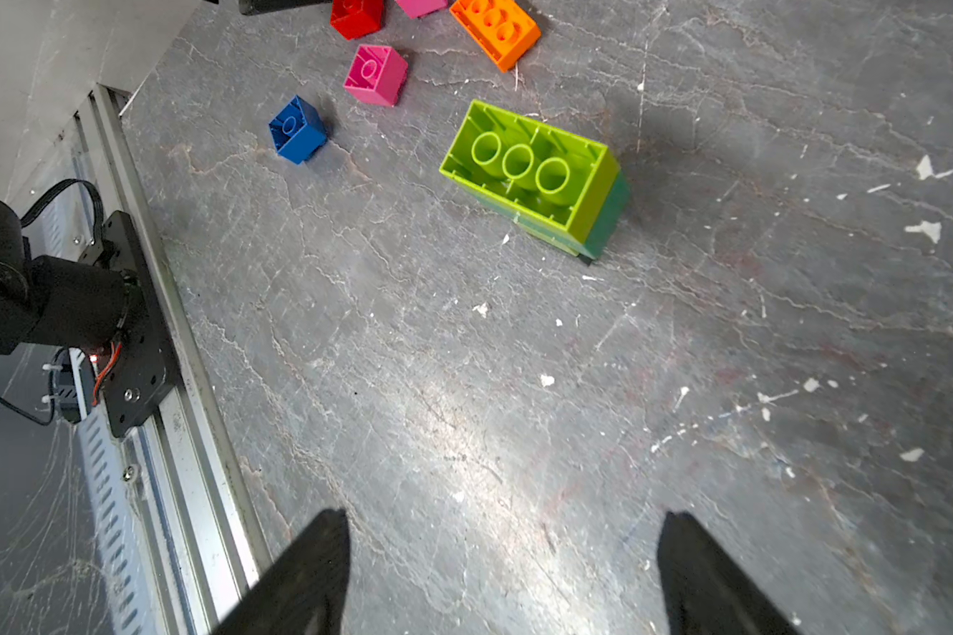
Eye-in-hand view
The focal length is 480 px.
fingertips to the green toy brick at (531,183) under 200 millimeters? Yes or no?
yes

